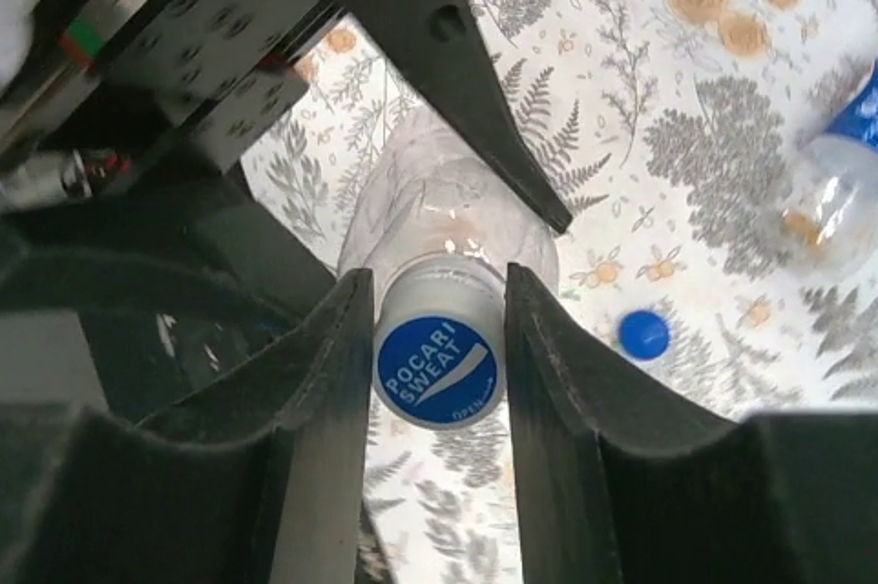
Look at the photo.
Prompt: Mirror the photo across its vertical centre line. From the white cap at [439, 351], which way is the blue cap at [645, 336] now, left or right?
A. left
B. right
Response: A

Prompt: Scanning upward from the bottom edge of the image, which of the white cap at [439, 351] or the bottle at [853, 174] do you hit first?
A. the bottle
B. the white cap
Response: B

Prompt: If the picture were mirrored top-to-bottom, would the bottle at [853, 174] then sit nearer the bottom edge than the white cap at [439, 351]?
A. no
B. yes
Response: B

Prompt: Which direction, left or right, would the white cap at [439, 351] need to go to end up on the other side of the blue cap at [645, 336] as seen by the camera?
A. right
B. left
Response: A

Prompt: Compared with the bottle at [853, 174], does the white cap at [439, 351] need the focus ring turned more toward minimum focus?
A. no
B. yes
Response: B

Prompt: If the robot kept only the left half of the image, would the bottle at [853, 174] still be visible?
A. yes
B. no
Response: B

